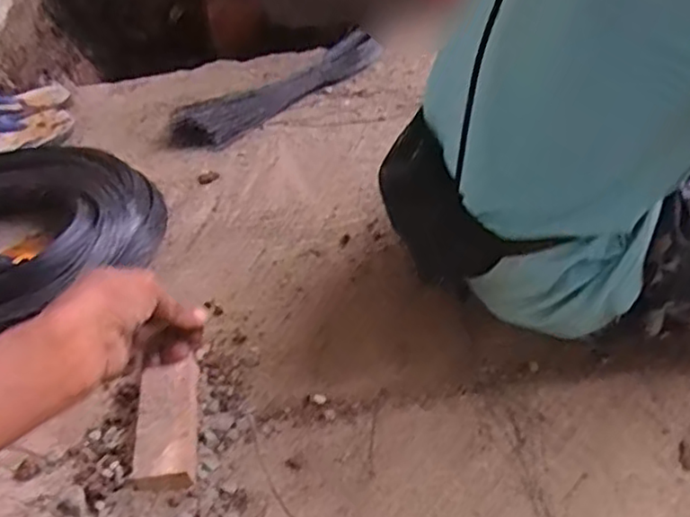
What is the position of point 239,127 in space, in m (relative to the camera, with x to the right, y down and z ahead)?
(-0.162, -0.201, 1.028)

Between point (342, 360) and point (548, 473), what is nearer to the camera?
point (548, 473)

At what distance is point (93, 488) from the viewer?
629 millimetres

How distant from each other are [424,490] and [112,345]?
35.3 centimetres

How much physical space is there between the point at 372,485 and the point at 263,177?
1.599 ft

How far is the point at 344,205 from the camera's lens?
2.978 ft

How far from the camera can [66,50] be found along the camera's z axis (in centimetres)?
164.4

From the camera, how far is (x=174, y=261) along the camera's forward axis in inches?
33.34

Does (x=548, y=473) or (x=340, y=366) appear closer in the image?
(x=548, y=473)

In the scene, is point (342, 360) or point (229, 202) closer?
point (342, 360)

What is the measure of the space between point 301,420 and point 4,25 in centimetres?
111.4

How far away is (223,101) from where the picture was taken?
102.9 cm

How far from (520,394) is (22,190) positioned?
0.671 metres

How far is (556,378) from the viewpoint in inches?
27.42

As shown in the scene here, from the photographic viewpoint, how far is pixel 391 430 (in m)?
0.676

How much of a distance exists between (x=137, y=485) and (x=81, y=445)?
9.4 cm

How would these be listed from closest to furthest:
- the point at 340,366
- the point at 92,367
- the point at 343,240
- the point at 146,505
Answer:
the point at 92,367 < the point at 146,505 < the point at 340,366 < the point at 343,240

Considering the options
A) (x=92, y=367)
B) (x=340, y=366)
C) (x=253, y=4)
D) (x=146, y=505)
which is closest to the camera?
(x=92, y=367)

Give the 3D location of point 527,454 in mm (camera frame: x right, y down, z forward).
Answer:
(177, 190, 646)

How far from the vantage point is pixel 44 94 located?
3.517 feet

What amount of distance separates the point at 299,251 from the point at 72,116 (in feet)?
1.564

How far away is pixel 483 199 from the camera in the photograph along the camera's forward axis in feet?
2.065

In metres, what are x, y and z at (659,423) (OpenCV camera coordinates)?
(0.309, 0.162, 0.656)
